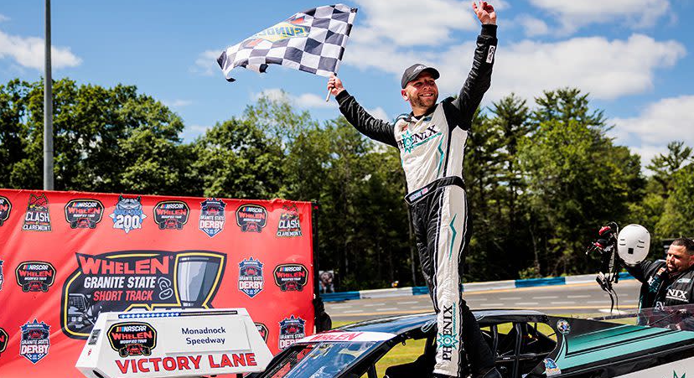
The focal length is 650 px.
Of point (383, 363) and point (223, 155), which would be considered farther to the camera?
point (223, 155)

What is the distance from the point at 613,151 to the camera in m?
73.3

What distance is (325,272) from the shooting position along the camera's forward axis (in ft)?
118

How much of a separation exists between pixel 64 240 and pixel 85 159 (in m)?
37.4

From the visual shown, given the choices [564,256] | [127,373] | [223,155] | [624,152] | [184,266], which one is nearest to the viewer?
[127,373]

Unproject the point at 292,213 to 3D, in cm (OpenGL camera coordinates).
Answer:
(-61, -27, -735)

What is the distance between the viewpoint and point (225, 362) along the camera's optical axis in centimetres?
314

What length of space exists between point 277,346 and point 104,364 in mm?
4143

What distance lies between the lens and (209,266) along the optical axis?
6.86 metres

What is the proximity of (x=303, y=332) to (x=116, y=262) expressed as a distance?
214 cm

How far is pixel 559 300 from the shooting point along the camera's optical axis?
26730 millimetres

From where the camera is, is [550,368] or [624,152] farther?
[624,152]

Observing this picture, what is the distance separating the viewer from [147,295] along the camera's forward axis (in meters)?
6.54

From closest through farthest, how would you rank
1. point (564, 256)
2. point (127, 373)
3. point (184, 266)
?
point (127, 373)
point (184, 266)
point (564, 256)

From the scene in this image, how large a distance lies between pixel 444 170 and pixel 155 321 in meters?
1.87

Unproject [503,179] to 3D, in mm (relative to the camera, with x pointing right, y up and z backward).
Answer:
(13488, 796, -55995)

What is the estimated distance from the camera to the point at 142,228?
669cm

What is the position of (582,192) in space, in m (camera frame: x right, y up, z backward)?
(19.27, -0.27, -53.08)

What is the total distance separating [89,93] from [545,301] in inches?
1222

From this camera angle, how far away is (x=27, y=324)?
614cm

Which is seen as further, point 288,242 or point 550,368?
point 288,242

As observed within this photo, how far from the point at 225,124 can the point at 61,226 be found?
1599 inches

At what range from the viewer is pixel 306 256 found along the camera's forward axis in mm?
7310
